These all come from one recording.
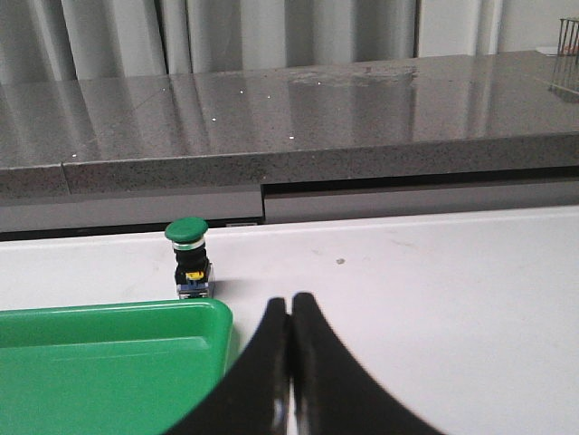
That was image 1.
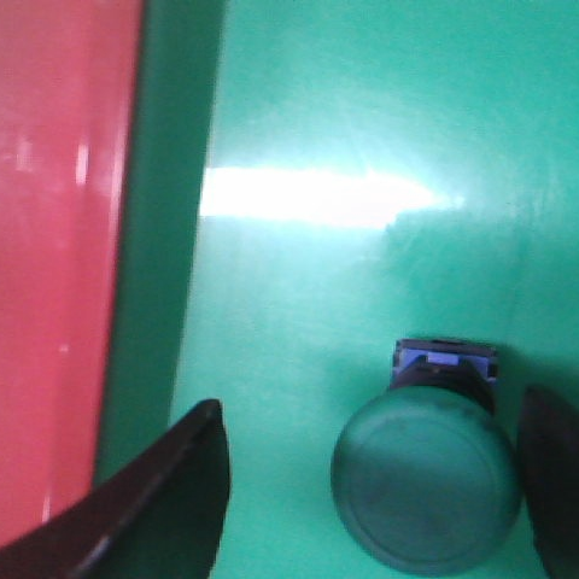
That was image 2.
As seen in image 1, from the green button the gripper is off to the right.
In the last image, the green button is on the right.
